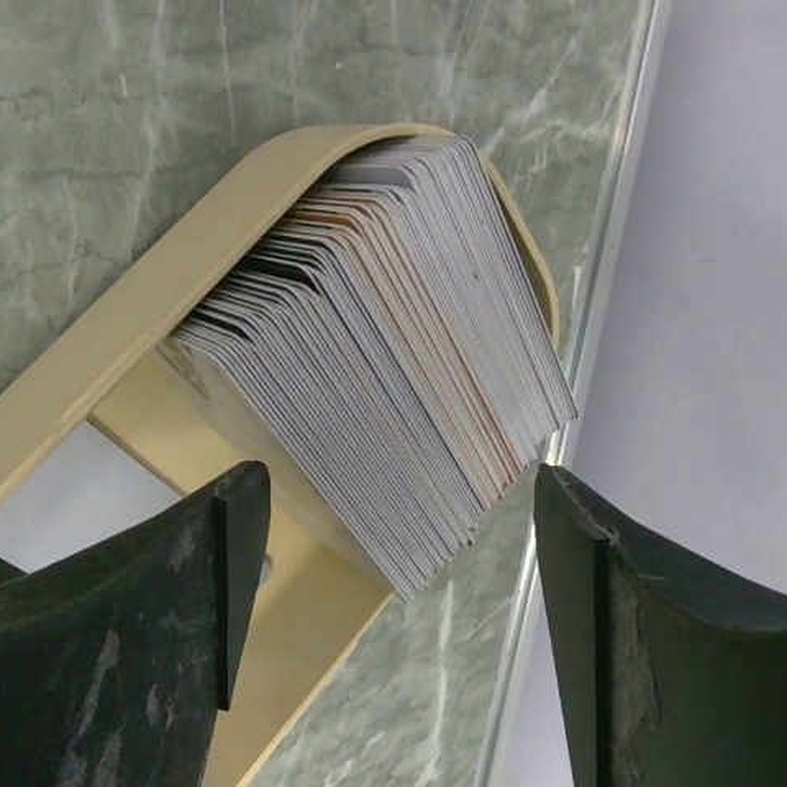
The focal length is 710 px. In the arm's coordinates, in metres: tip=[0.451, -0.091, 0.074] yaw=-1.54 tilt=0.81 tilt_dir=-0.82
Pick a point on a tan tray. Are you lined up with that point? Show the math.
Tan tray: at (99, 381)
Going straight down, the gripper lands at: (376, 463)
Gap right in the picture ≈ -0.049 m
Gap up in the picture ≈ 0.027 m
Picture right, in the arm's axes = (cos(yaw), sin(yaw)) = (cos(-1.54), sin(-1.54)) = (0.031, -1.000)
Picture up, in the arm's axes = (-sin(yaw), cos(yaw)) = (1.000, 0.031)
Move = gap right × picture right + gap up × picture up = -0.049 × (0.031, -1.000) + 0.027 × (1.000, 0.031) = (0.025, 0.050) m
Goal = tip + move = (0.451, -0.091) + (0.025, 0.050) = (0.476, -0.041) m
Length of the move = √(0.025² + 0.050²) = 0.056 m
Lined up (within 0.02 m)? 0.056 ≥ 0.02, so no
